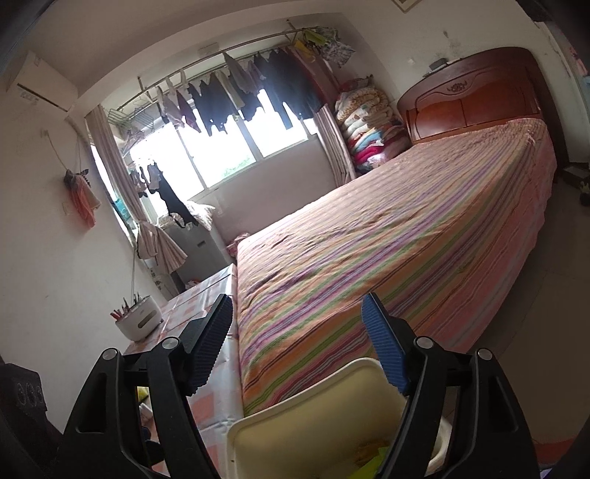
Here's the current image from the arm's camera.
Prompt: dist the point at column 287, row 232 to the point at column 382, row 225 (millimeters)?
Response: Approximately 561 millimeters.

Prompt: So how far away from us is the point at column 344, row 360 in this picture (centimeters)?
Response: Approximately 33.0 centimeters.

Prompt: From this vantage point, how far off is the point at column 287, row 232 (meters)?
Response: Approximately 1.074 meters.

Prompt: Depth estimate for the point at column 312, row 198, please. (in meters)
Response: Approximately 2.905 meters.

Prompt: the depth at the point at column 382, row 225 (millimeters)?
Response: Approximately 584 millimeters.

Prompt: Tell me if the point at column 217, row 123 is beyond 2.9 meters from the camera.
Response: No.

